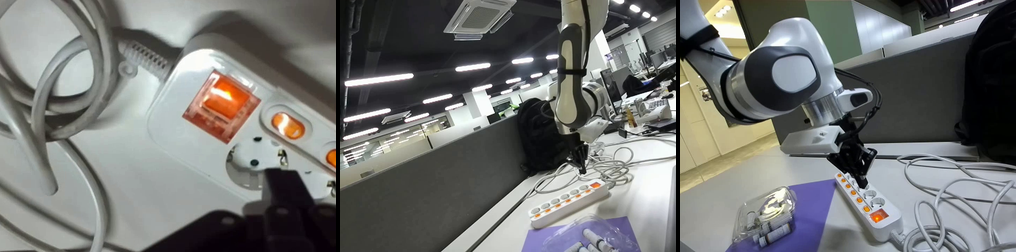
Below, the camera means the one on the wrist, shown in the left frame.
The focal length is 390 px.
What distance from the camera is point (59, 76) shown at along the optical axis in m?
0.281

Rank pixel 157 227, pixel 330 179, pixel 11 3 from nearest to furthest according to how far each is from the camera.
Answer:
pixel 330 179 → pixel 11 3 → pixel 157 227

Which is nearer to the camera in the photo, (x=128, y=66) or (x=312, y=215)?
(x=312, y=215)

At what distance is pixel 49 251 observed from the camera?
0.321 metres

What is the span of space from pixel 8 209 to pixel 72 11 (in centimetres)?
19.3

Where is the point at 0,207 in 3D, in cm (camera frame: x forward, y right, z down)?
(34.3, -13.9, 6.9)

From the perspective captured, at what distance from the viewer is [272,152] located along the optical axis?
249 mm

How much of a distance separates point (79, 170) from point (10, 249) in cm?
12.4

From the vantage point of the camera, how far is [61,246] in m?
0.352

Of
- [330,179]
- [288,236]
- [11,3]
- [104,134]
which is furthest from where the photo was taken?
[104,134]

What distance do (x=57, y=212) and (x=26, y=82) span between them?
113 mm

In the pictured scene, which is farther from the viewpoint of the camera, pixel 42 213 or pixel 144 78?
pixel 42 213

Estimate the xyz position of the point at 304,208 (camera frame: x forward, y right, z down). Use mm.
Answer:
(129, 47, 28)

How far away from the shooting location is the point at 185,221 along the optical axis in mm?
319

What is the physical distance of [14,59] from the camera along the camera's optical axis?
0.925 ft

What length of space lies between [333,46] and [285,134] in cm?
6.5

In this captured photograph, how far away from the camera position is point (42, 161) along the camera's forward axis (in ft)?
0.670

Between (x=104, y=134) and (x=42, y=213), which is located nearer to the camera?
(x=104, y=134)

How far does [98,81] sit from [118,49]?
24mm

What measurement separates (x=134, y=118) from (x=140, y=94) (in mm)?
19

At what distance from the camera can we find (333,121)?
0.227 metres

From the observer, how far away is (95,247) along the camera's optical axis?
315 mm

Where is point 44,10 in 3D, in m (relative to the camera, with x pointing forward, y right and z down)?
(0.262, -0.076, -0.072)
